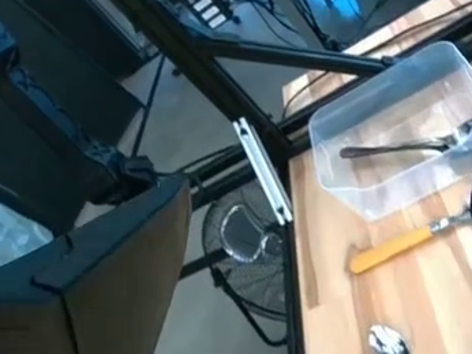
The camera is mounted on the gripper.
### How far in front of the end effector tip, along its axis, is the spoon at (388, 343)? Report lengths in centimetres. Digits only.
20.4

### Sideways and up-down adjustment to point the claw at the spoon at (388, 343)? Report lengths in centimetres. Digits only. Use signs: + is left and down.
-6.8, 26.5

